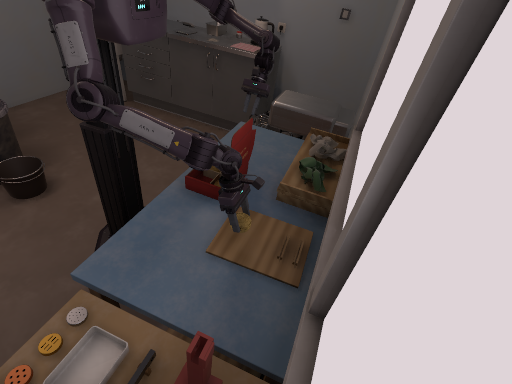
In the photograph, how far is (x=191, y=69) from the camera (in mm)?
2857

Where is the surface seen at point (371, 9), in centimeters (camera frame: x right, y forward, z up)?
(102.8, 250.1, 162.4)

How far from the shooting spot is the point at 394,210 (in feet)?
0.93

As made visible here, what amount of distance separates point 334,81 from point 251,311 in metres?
2.77

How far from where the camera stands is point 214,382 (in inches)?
20.76

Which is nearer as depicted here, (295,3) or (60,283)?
(60,283)

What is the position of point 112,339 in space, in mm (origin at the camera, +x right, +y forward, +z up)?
(-328, 642, -337)

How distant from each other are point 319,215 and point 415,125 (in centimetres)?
84.6

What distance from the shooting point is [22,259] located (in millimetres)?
1624

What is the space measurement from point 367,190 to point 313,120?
162.5cm

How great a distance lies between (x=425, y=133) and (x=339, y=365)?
0.24 meters

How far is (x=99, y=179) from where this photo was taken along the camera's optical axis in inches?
49.55

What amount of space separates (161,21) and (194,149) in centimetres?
54.6

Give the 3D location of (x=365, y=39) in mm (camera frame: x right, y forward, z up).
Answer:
(1028, 2641, 1432)

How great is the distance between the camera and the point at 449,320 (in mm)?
132

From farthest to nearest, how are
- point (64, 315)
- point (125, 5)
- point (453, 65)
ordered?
1. point (125, 5)
2. point (64, 315)
3. point (453, 65)

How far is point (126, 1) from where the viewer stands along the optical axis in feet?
2.51

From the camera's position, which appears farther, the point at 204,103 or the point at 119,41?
the point at 204,103

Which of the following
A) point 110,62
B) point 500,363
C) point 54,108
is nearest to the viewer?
point 500,363

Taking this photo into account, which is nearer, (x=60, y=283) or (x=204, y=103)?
(x=60, y=283)

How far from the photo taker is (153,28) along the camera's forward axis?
88.8 cm

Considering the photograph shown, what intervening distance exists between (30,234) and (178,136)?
1691 mm

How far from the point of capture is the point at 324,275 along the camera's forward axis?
42.5cm
